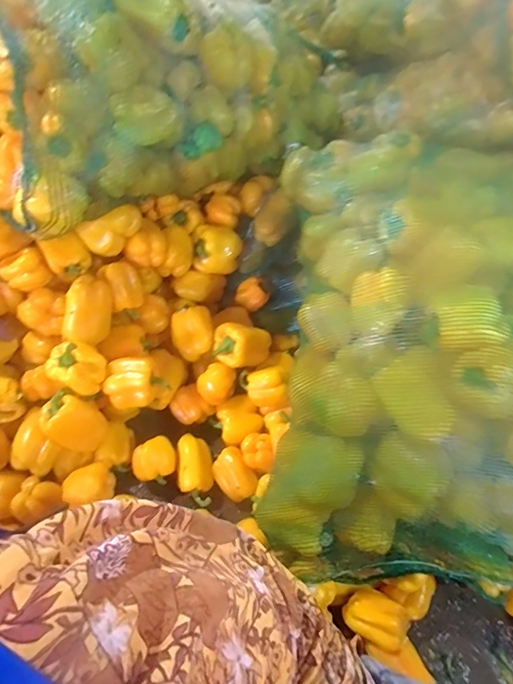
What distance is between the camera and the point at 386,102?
40.19 inches

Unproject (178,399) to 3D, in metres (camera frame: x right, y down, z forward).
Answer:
(-0.152, 0.112, 0.830)

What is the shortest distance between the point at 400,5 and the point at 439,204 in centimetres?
59.5

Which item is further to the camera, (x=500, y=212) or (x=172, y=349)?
(x=172, y=349)

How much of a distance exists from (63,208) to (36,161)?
7.0 centimetres

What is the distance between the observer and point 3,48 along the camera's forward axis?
1.984 feet

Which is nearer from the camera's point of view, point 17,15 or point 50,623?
point 50,623

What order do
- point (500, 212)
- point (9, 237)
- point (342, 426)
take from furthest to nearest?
point (9, 237), point (500, 212), point (342, 426)

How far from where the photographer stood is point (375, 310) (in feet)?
1.977

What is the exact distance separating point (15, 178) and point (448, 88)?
0.873m

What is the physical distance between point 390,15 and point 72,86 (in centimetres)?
79.3

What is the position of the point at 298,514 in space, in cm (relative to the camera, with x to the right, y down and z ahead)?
(6.1, 24.7, 61.1)

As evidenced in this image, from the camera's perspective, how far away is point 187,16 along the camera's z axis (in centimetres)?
63.9

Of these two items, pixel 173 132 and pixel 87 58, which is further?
pixel 173 132

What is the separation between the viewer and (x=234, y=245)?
89.9 centimetres

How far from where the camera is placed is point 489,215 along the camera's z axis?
661 mm

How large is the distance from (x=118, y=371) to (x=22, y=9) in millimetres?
560

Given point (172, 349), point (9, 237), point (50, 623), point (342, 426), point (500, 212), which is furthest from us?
point (172, 349)

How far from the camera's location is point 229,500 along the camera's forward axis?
0.792m

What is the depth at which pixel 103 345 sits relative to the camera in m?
0.787

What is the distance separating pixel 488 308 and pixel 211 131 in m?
0.520

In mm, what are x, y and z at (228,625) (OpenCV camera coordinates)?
(-14, 146, 220)

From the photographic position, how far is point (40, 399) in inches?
30.79
